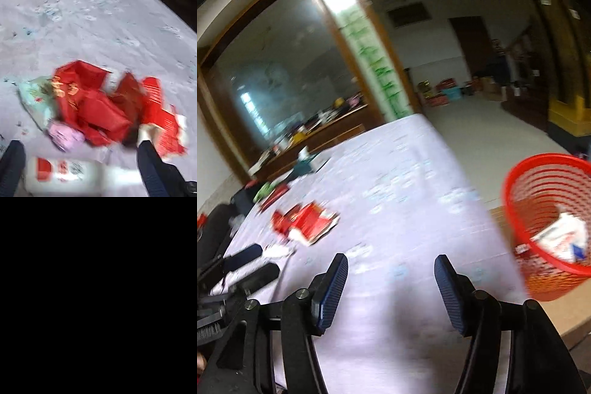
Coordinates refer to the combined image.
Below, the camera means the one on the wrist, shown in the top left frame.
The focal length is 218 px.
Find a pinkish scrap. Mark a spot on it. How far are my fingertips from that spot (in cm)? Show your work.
Where the fingertips would meet: at (81, 144), depth ~ 13.1 cm
Pinkish scrap: at (65, 134), depth ~ 18.5 cm
Ahead = object depth - fingertip depth = 18.5 - 13.1 = 5.4 cm
Right of the fingertips ~ -1.4 cm
Down from the fingertips ~ 0.5 cm
Straight-line distance = sqrt(ahead**2 + right**2 + down**2) = sqrt(5.4**2 + (-1.4)**2 + 0.5**2) = 5.6 cm
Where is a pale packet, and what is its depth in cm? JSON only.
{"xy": [37, 100], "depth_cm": 20.7}
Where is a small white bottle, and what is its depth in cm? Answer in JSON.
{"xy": [65, 176], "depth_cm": 15.1}
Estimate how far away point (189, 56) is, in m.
0.394
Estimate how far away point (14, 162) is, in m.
0.095
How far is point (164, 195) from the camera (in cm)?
7.4
